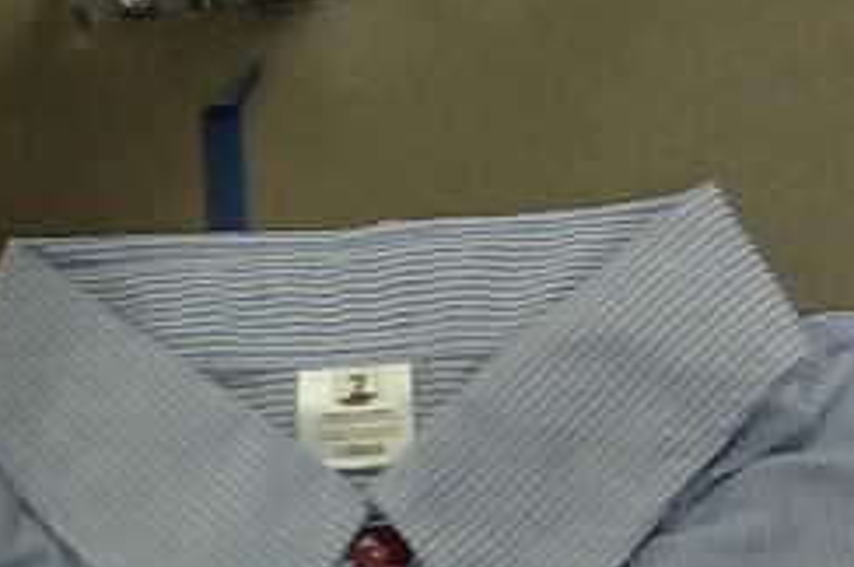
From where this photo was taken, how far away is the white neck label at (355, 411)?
Maybe 356 millimetres.
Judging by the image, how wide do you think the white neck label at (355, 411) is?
About 26 millimetres, judging by the image.
